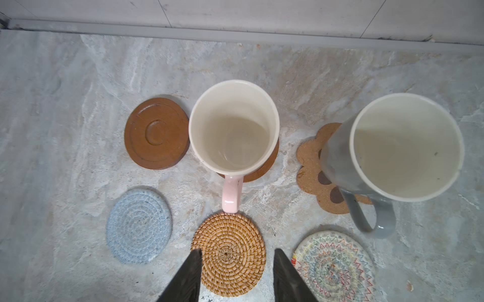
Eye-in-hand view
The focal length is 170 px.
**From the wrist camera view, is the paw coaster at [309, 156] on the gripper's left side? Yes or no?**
No

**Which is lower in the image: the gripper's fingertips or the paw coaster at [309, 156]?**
The gripper's fingertips

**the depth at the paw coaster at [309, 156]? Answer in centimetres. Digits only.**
24.2

